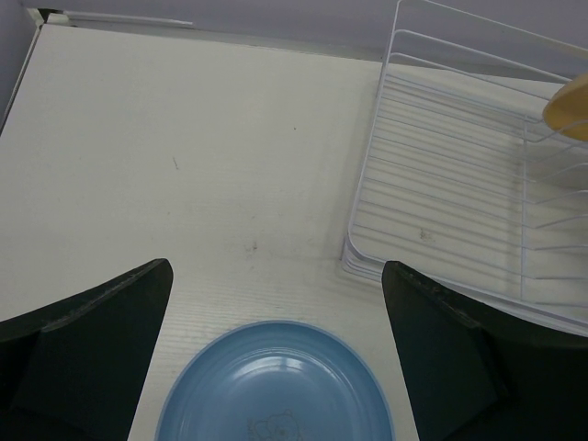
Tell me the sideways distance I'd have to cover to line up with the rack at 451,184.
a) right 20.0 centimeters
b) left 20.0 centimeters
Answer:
a
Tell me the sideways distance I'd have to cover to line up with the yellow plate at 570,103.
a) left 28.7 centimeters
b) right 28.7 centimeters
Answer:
b
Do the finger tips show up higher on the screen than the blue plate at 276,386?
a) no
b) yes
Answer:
b
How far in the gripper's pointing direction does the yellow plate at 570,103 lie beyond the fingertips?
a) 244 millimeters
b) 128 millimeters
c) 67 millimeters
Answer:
a
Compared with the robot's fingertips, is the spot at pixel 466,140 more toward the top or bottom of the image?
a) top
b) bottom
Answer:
a
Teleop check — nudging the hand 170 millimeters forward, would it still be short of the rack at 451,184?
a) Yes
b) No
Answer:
a
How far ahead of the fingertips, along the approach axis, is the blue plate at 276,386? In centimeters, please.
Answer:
1.2 centimeters
